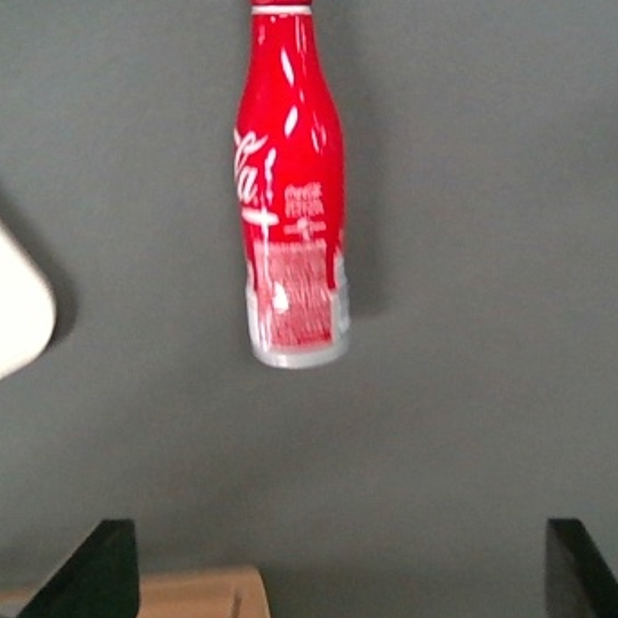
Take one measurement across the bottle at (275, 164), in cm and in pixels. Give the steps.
Real size ≈ 4.9 cm
Opposite edges: (234, 166), (342, 162)
Apparent size = √((342 − 234)² + (166 − 162)²) = 108 px
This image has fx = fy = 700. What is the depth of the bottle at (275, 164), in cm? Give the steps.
Depth = focal length × real size / apparent size = 700 × 4.9 / 108 = 31.8 cm
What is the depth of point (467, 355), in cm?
39.7
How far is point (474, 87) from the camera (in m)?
0.344
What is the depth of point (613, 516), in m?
0.446
